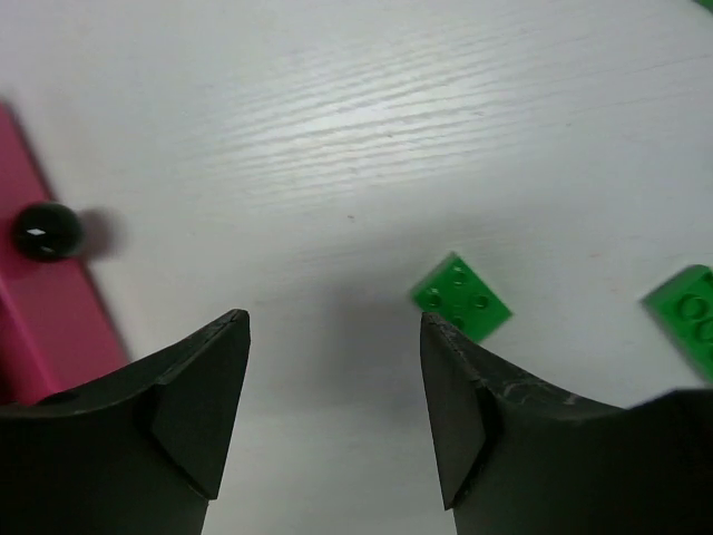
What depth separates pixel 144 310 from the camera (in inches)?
9.97

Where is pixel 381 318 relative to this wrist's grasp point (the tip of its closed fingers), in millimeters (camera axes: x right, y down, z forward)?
(24, 9, 93)

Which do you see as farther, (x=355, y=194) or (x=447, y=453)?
(x=355, y=194)

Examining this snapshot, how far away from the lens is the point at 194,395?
0.326 feet

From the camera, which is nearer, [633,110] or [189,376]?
[189,376]

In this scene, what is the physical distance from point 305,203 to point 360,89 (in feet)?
0.21

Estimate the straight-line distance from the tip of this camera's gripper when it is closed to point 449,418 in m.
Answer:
0.06

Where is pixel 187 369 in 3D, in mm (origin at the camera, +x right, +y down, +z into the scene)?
(-35, 21, 95)

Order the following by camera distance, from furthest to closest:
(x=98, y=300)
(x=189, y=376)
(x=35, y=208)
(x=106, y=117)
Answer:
(x=98, y=300), (x=106, y=117), (x=35, y=208), (x=189, y=376)

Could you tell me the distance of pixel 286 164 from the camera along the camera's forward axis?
23.0 centimetres

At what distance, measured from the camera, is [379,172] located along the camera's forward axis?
0.746 ft

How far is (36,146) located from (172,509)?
0.773 feet

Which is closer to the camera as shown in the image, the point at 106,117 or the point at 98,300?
the point at 106,117

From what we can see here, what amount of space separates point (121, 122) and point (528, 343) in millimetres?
251

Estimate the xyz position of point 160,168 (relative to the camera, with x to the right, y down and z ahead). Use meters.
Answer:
(-0.102, -0.056, 0.236)

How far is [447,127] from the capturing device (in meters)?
0.22

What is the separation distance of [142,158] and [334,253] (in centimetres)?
11.7

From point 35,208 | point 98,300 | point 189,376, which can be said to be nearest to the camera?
point 189,376

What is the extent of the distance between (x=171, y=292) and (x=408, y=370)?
14.2 cm

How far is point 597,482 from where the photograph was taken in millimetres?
48

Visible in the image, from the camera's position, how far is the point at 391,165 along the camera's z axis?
8.90 inches

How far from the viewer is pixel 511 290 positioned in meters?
0.23

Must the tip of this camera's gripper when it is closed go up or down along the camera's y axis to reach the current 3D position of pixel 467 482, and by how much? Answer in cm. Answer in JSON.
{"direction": "down", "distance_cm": 2.6}

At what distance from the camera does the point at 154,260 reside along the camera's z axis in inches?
9.72

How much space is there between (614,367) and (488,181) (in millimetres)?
124

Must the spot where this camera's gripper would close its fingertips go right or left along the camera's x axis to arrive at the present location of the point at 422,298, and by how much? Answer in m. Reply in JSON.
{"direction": "right", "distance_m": 0.043}

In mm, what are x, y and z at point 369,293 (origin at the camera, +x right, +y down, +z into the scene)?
(12, 12, 240)
